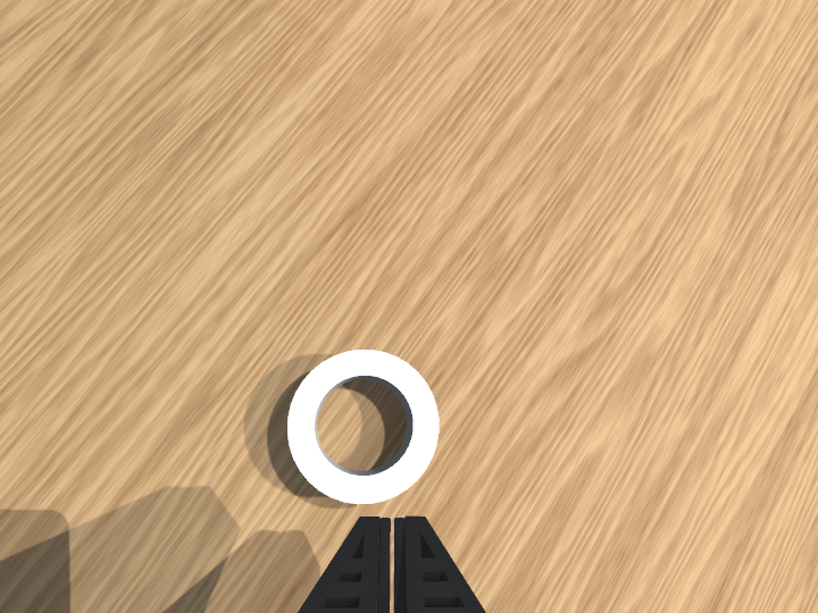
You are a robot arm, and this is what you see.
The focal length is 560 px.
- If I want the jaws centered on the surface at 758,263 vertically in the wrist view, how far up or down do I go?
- 0.7 inches up
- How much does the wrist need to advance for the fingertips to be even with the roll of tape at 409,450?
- ~1.9 inches
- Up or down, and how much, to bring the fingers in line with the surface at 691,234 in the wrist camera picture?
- 1.1 inches up
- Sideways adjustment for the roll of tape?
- 0.2 inches to the right
